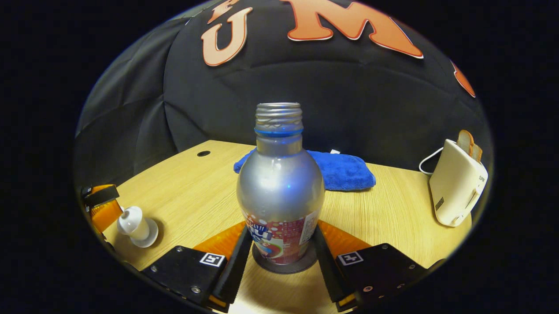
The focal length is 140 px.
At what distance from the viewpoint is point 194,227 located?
0.598 feet

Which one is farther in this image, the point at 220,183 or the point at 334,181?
the point at 220,183

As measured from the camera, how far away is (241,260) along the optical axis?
0.081 metres

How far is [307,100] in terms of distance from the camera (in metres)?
0.335

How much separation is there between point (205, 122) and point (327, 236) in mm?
689

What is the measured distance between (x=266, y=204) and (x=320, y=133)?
0.339 meters

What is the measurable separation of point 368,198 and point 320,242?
7.19 inches

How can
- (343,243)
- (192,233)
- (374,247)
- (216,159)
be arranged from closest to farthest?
1. (374,247)
2. (343,243)
3. (192,233)
4. (216,159)

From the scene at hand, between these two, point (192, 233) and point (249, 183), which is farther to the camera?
point (192, 233)

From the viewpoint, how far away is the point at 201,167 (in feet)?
1.289

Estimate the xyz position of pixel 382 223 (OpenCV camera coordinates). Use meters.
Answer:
(0.166, 0.121, 0.159)

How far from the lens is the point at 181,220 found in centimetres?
19.3

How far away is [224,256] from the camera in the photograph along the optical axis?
0.068 m

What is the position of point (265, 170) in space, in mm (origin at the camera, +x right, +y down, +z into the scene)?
(-8, 9, 79)

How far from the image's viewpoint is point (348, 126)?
0.323m

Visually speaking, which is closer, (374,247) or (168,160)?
(374,247)

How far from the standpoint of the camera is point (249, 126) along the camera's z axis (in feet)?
1.593

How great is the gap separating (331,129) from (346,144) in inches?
2.41

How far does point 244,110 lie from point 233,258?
476mm

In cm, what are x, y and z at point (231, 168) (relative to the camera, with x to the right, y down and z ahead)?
(-13.2, 3.6, 37.3)

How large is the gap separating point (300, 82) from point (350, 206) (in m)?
0.336

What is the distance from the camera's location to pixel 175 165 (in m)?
0.428

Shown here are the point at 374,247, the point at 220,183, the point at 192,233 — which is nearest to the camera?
the point at 374,247
